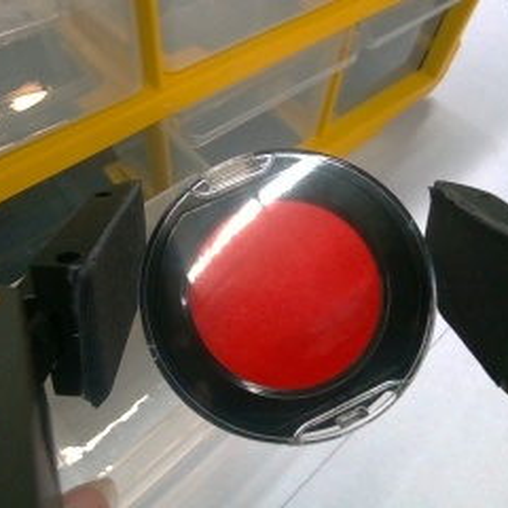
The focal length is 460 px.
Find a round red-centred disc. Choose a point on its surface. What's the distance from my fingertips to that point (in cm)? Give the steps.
Where the fingertips would meet: pixel (276, 234), depth ~ 10.8 cm
Round red-centred disc: pixel (282, 276), depth ~ 8.9 cm
Ahead = object depth - fingertip depth = 8.9 - 10.8 = -1.9 cm
Right of the fingertips ~ 0.0 cm
Down from the fingertips ~ 0.9 cm
Straight-line distance = sqrt(ahead**2 + right**2 + down**2) = sqrt((-1.9)**2 + 0.0**2 + 0.9**2) = 2.1 cm
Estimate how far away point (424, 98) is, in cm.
38.4
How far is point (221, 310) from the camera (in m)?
0.09
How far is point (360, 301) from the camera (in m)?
0.09
